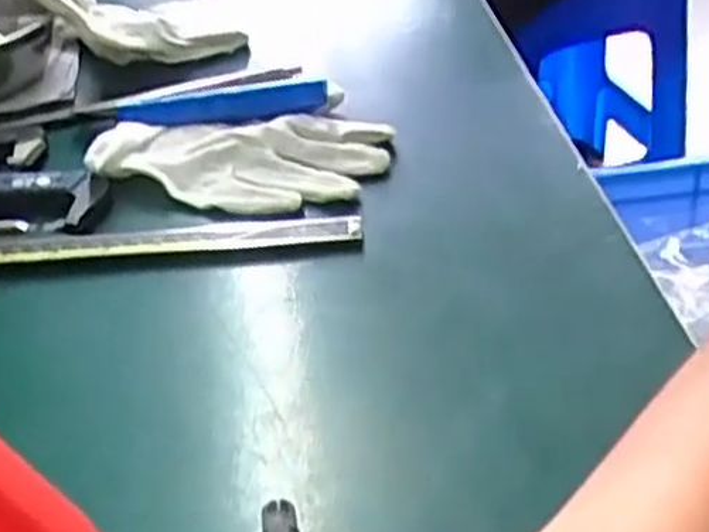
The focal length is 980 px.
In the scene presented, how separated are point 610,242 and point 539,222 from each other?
0.034m

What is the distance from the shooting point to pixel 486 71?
1.762 feet

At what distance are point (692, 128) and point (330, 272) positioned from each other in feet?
7.432

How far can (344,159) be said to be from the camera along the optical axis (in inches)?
19.64

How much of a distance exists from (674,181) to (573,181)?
433mm

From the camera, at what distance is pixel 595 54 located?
145.3 cm

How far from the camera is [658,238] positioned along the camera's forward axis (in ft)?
2.715

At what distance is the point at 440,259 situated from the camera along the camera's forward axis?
0.453 metres

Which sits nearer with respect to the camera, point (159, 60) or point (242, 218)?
point (242, 218)

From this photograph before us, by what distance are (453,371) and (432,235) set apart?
0.084 metres

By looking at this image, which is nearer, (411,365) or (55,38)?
(411,365)

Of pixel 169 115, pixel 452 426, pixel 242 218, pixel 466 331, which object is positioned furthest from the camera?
pixel 169 115

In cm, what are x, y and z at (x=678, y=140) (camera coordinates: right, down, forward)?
(51.3, -19.8, 162.6)

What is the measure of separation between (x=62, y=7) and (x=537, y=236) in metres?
0.301

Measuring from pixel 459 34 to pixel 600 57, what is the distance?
3.091ft

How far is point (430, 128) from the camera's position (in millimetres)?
516

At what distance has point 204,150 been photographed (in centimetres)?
49.8

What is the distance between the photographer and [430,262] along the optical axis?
17.75 inches

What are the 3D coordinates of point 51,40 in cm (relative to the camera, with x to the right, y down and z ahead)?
(-19.5, -14.5, 62.3)

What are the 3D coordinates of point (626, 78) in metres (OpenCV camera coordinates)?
(0.389, -0.270, 1.469)

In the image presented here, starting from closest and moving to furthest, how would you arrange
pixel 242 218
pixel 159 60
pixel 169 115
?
1. pixel 242 218
2. pixel 169 115
3. pixel 159 60

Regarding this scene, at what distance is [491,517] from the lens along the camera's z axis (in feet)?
1.125

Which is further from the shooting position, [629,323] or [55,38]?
[55,38]
